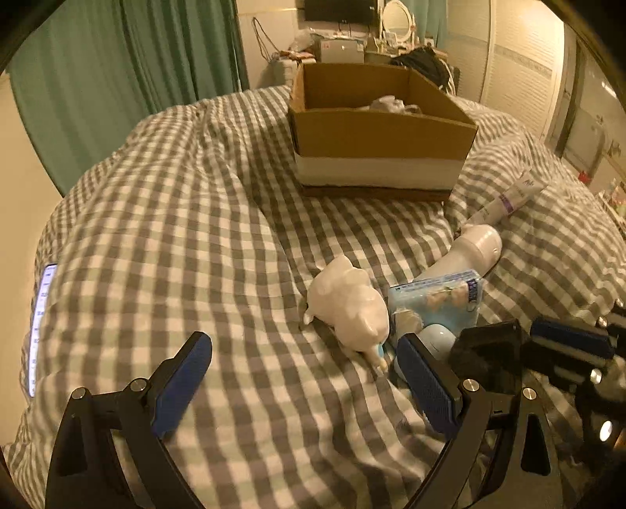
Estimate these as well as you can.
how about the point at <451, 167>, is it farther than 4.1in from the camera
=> Yes
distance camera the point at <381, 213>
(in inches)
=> 9.2in
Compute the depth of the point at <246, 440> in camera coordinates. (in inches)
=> 3.5in
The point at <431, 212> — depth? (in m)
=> 0.240m
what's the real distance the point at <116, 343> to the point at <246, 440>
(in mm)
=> 78mm
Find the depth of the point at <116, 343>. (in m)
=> 0.087m
